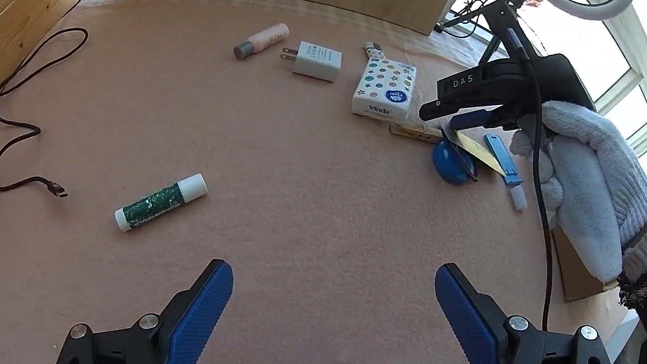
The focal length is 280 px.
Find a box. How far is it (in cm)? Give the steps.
Location: (384, 90)
Opposite edges: (358, 83), (411, 95)
Span in the image = sqrt((411 - 358)^2 + (95 - 83)^2) = 54 px
Real span: about 5.3 cm
Distance from the camera = focal length * real span / span in the image = 280 * 5.3 / 54 = 27.5 cm
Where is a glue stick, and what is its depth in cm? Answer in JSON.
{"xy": [189, 189], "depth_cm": 17.3}
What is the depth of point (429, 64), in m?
0.381
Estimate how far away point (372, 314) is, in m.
0.186
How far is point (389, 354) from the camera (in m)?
0.174
